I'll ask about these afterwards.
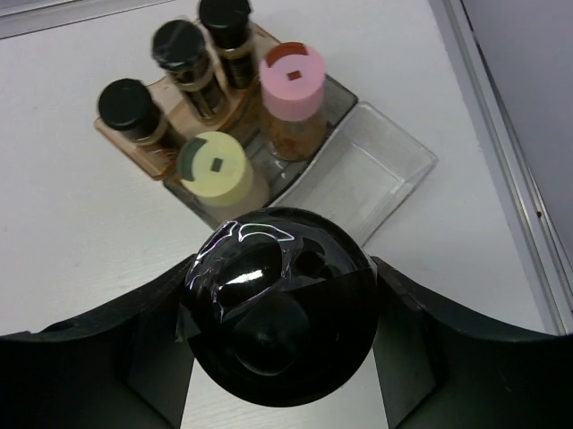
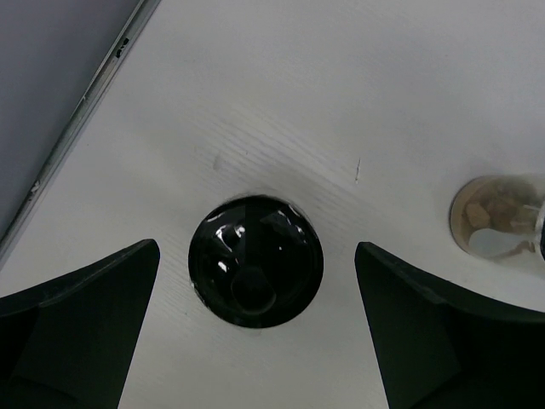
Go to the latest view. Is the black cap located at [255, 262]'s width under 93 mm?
Yes.
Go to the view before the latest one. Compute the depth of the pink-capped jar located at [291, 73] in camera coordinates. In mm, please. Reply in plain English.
I'd say 245 mm.
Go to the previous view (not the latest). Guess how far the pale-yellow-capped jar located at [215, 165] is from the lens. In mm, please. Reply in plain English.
It's 236 mm away.
